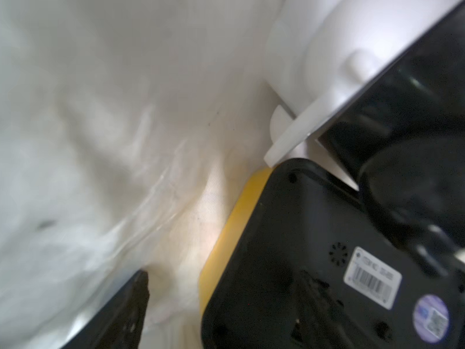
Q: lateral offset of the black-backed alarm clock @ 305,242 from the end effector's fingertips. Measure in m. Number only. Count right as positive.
+0.046

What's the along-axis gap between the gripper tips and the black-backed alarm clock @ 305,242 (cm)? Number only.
1.2

